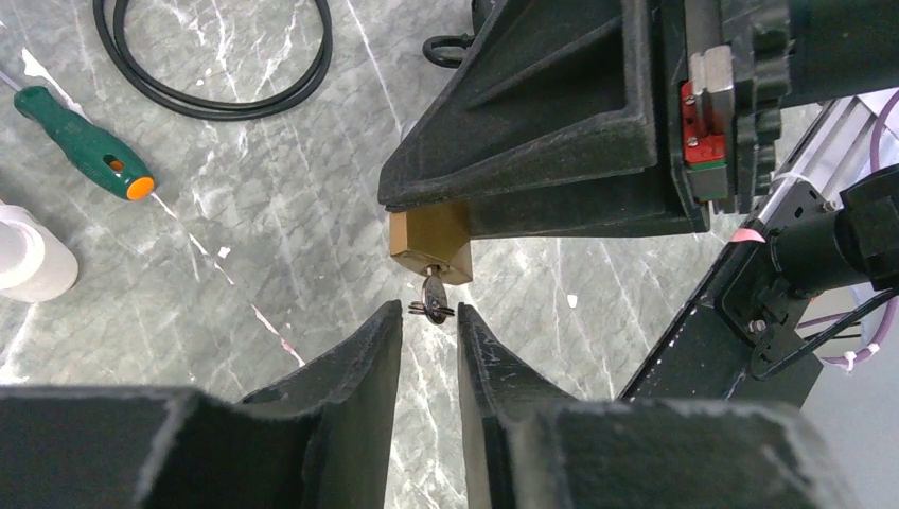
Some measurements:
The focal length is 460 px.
(1) If the white cylinder at (27,255) were turned to face the padlock, would it be facing to the right or left in the photo?
A: left
B: right
Solution: B: right
(2) A curtain drawn across the picture starting from the right side would cover which first, the key at (433,302) or the white cylinder at (27,255)?
A: the key
B: the white cylinder
Solution: A: the key
